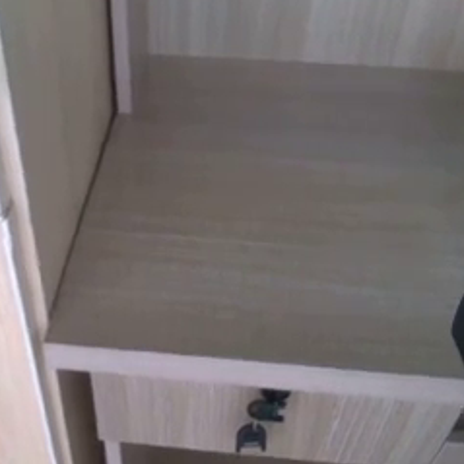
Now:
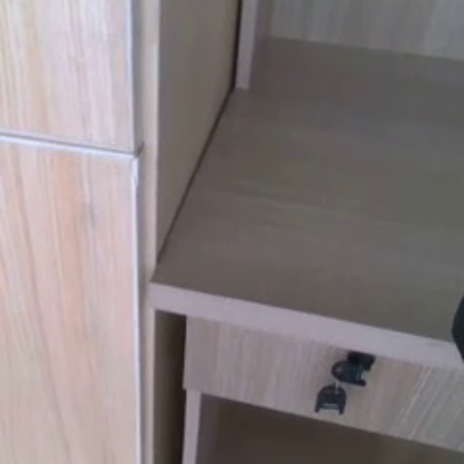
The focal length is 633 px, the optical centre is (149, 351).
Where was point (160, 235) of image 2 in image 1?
[48, 290]
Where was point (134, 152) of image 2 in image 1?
[2, 212]
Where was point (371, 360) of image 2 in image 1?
[286, 395]
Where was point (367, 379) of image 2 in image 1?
[285, 414]
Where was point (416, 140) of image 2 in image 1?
[306, 153]
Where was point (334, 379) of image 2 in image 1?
[251, 418]
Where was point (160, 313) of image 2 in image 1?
[61, 372]
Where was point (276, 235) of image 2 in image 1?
[174, 273]
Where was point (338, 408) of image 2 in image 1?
[260, 445]
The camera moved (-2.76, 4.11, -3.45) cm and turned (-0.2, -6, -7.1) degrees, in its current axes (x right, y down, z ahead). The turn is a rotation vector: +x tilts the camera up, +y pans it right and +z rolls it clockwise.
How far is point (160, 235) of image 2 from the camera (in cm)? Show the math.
In image 1: (48, 290)
Lens distortion: small
Without the rotation = (48, 290) rotated by (0.2, 6, 7.1) degrees = (123, 281)
Parallax in y = 281 − 235 = 46 px
Pixels from centre = 281 − 351 = -70 px
Depth = (focal length × move down − pixels from centre × move ahead) / parallax = (633 × 4.11 − (-70) × (-3.45)) / 46 = (2601.63 − 241.5) / 46 = 2360.13 / 46 = 51.3 cm
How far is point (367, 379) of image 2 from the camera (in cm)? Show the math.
In image 1: (285, 414)
Lens distortion: small
Without the rotation = (285, 414) rotated by (0.2, 6, 7.1) degrees = (347, 434)
Parallax in y = 434 − 379 = 55 px
Pixels from centre = 434 − 351 = 83 px
Depth = (focal length × move down − pixels from centre × move ahead) / parallax = (633 × 4.11 − 83 × (-3.45)) / 55 = (2601.63 − (-286.35)) / 55 = 2887.98 / 55 = 52.5 cm
